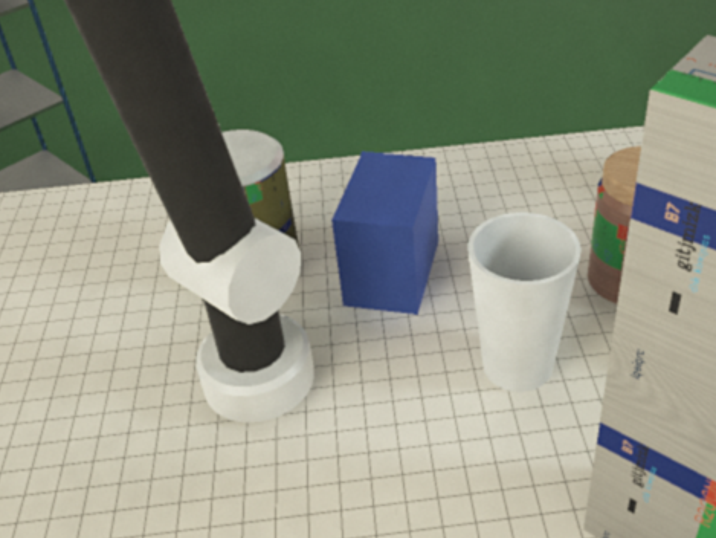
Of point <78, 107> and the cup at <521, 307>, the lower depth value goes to the cup at <521, 307>.
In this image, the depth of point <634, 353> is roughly thirty-eight centimetres.
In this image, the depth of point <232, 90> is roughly two hundred seventy-six centimetres.
